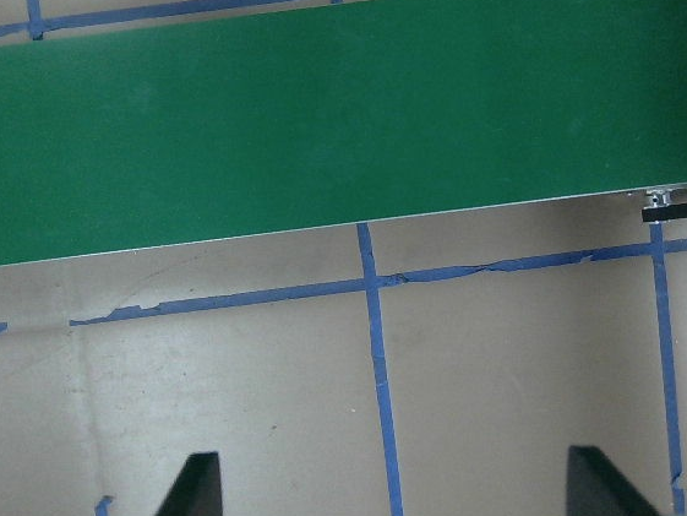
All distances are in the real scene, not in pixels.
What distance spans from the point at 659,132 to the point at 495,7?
0.145 metres

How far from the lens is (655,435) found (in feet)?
1.574

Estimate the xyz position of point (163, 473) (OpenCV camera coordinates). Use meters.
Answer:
(-0.153, 0.183, 0.484)

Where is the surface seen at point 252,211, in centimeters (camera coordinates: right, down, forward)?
(-6.4, -3.3, 39.9)

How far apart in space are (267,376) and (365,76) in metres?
0.254

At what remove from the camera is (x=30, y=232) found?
0.401 m

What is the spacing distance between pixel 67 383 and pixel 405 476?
0.972 ft

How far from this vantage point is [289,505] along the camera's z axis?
48.5cm

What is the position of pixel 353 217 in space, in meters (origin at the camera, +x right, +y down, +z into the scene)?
(0.007, -0.028, 0.397)

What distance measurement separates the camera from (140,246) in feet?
1.312

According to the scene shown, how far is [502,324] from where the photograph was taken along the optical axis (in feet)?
1.556

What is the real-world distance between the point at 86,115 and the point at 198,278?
0.151 m

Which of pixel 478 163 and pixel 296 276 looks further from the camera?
pixel 296 276

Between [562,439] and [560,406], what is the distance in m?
0.029

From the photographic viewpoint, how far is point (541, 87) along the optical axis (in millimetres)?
394

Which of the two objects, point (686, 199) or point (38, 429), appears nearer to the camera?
point (686, 199)

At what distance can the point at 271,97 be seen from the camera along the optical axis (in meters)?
0.396

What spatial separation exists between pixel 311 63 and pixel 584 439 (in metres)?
0.378

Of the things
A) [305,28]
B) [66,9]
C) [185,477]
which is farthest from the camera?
[66,9]

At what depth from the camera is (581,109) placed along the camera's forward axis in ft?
1.294

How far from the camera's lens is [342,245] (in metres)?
0.471

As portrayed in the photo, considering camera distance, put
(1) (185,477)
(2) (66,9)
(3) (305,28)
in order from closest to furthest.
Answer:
(1) (185,477), (3) (305,28), (2) (66,9)
